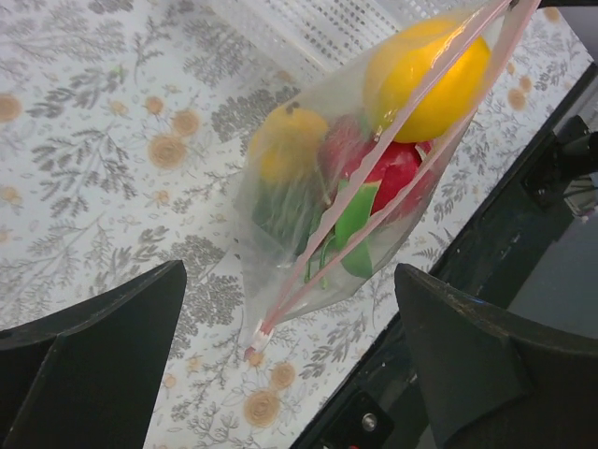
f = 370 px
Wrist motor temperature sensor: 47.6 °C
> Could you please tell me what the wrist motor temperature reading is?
The wrist motor temperature reads 47.6 °C.
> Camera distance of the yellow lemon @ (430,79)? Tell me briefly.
19.3 cm.
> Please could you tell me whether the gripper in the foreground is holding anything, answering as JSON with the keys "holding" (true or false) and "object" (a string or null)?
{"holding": false, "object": null}
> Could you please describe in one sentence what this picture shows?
A clear plastic bag with a pinkish seal holds yellow, red and green fruit-like items above a white surface patterned with flowers and leaves, with dark gripper fingers in the foreground.
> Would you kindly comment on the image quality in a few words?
Slightly soft, with muted lighting.
